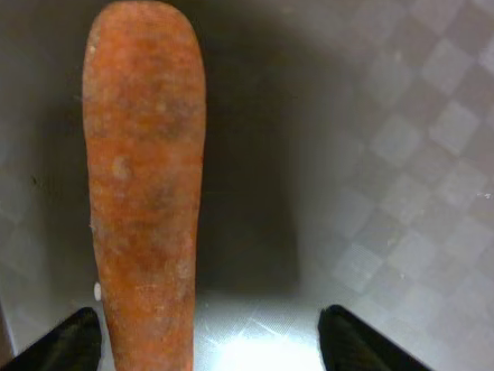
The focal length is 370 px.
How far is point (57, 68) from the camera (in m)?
0.103
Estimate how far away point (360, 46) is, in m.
0.104
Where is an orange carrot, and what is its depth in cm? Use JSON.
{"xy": [145, 85], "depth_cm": 7.6}
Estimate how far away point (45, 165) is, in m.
0.106
